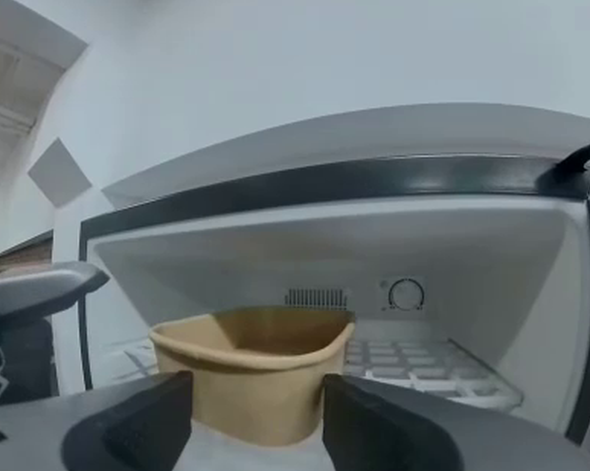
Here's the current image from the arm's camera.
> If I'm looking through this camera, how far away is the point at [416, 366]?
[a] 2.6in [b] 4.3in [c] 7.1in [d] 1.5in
c
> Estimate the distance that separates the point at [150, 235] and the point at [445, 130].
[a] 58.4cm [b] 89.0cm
a
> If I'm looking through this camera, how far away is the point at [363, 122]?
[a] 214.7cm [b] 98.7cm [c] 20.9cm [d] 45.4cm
d
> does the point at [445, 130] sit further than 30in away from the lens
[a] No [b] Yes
a
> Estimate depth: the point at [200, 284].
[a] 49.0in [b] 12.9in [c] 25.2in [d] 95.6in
b
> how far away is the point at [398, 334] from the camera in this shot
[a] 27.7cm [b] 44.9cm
a
